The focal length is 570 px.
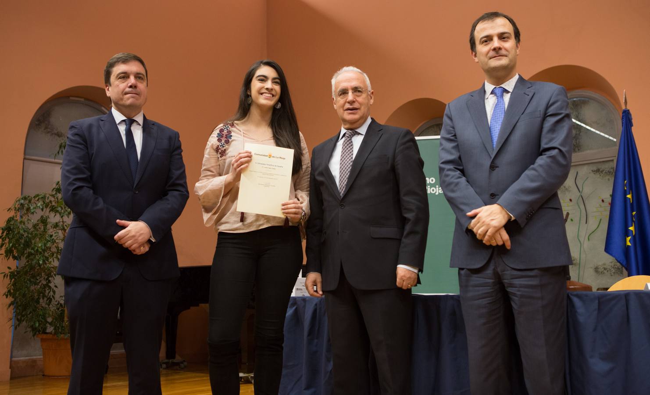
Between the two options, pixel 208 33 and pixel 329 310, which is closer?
pixel 329 310

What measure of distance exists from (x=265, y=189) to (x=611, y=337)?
4.69 feet

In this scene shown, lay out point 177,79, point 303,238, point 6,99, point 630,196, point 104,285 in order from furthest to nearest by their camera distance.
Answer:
point 177,79 → point 6,99 → point 630,196 → point 303,238 → point 104,285

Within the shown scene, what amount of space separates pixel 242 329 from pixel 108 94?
147 inches

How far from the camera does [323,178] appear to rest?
7.86ft

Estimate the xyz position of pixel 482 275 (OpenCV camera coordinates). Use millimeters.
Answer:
(556, 277, 2014)

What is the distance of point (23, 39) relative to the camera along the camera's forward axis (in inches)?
217

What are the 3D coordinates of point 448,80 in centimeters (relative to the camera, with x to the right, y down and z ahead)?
(131, -123, 601)

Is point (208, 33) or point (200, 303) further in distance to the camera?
point (208, 33)

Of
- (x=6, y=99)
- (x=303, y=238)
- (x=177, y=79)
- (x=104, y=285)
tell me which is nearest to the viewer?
(x=104, y=285)

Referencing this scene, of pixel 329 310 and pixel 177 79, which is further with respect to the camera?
pixel 177 79

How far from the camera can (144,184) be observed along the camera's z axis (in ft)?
7.53

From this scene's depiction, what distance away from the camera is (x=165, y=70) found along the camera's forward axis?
662 centimetres

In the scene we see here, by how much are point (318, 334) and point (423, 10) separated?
180 inches

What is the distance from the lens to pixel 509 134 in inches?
82.1

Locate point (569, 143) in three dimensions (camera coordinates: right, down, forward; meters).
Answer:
(0.87, -0.19, 2.04)

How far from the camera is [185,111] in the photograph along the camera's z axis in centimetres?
677

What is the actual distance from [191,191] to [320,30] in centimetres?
259

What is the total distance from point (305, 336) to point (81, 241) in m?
1.15

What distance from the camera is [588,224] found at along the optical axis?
5.48 metres

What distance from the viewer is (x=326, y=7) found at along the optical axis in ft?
23.5

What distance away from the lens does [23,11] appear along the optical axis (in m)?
5.52

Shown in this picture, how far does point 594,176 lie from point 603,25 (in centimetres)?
141
